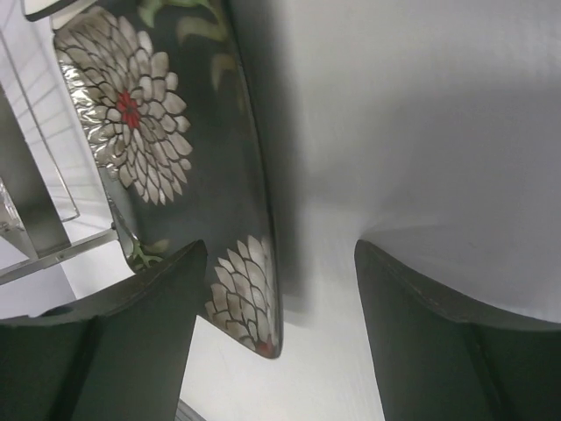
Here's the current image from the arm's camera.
The z-distance from the camera to the spot at pixel [382, 176] is 13.0 cm.
From where the picture was taken, the spot at pixel [496, 78] is about 9.5 cm away.
The camera is separated from the spot at pixel [198, 117] by 18.0 cm.
The camera sees the spot at pixel [364, 51] at a depth of 11.8 cm.
